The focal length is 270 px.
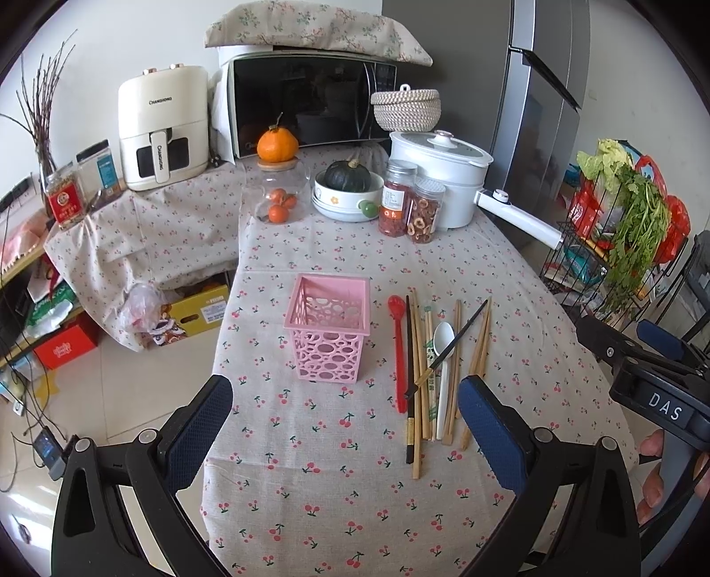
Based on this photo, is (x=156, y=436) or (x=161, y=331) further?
(x=161, y=331)

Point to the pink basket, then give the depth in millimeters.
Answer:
(330, 328), 238 millimeters

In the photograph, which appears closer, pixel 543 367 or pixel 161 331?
pixel 543 367

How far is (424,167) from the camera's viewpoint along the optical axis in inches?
18.52

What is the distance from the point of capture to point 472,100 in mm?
585

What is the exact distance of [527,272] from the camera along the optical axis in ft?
1.611

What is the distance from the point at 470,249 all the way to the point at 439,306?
209 mm

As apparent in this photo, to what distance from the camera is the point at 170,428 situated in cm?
6.8

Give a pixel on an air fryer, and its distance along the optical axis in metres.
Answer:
[164,129], 0.410 metres

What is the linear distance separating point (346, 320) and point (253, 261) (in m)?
0.224

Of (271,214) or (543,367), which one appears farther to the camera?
(271,214)

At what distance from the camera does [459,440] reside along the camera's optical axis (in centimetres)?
25.7

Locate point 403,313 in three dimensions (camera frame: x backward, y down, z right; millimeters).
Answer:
(-395, 20, 83)

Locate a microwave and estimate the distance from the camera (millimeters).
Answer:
(310, 106), 540 millimeters

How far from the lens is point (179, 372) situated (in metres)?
0.618

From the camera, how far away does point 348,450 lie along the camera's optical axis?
250 mm

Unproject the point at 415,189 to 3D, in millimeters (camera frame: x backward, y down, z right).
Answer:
(-466, -205, 126)

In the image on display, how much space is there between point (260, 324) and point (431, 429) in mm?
258

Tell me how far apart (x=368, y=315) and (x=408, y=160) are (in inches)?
15.24

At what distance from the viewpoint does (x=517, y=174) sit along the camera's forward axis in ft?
2.159

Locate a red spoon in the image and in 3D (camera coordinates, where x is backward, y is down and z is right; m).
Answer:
(399, 350), at (-0.346, 0.066, 0.068)
